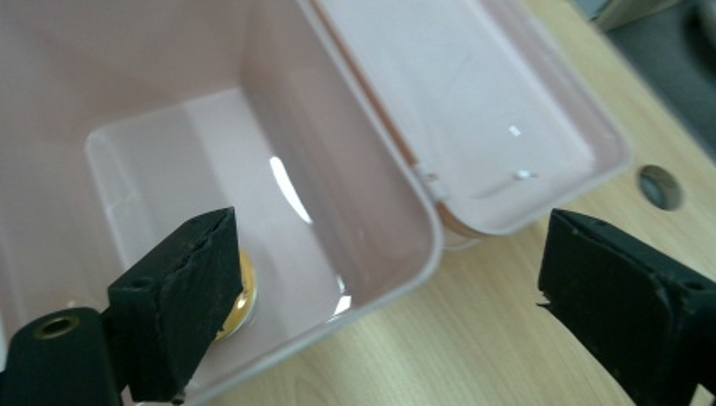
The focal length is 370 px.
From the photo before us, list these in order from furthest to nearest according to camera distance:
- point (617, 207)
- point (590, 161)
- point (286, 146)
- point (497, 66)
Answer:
point (617, 207) → point (286, 146) → point (497, 66) → point (590, 161)

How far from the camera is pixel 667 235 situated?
1.098 ft

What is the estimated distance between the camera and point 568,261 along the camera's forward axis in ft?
0.275

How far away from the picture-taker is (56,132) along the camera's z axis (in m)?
0.254

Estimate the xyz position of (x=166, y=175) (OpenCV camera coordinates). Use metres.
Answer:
(-0.144, -0.021, 0.275)

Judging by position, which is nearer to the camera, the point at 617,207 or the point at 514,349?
the point at 514,349

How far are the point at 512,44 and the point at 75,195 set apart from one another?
0.324m

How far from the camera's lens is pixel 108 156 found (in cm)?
27.4

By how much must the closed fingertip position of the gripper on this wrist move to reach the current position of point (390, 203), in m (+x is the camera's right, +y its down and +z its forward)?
(0.008, -0.006, 0.077)

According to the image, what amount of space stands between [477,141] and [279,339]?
0.181m

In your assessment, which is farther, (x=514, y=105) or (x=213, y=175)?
(x=213, y=175)

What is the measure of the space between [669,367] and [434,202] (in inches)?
4.17

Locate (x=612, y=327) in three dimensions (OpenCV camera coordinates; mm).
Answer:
(51, 25, 73)

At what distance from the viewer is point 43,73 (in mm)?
231

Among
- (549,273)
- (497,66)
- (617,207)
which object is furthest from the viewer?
(617,207)

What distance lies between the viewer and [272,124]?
0.307 m

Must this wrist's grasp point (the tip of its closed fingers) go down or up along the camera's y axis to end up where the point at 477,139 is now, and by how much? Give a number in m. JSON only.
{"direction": "up", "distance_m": 0.046}

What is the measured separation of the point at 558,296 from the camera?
0.286 feet

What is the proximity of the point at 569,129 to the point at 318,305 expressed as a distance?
0.211 metres

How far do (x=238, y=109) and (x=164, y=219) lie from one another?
11.0 centimetres

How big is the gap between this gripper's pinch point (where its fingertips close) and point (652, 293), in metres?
0.065

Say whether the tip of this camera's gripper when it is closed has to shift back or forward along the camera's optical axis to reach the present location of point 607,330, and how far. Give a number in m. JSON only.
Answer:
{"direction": "back", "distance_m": 0.038}

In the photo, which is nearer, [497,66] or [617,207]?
[497,66]

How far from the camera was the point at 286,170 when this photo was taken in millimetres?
293

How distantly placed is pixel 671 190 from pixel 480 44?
0.841 ft

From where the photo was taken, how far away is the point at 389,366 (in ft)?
0.825

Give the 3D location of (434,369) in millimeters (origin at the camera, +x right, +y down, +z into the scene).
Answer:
(54, 117, 256)
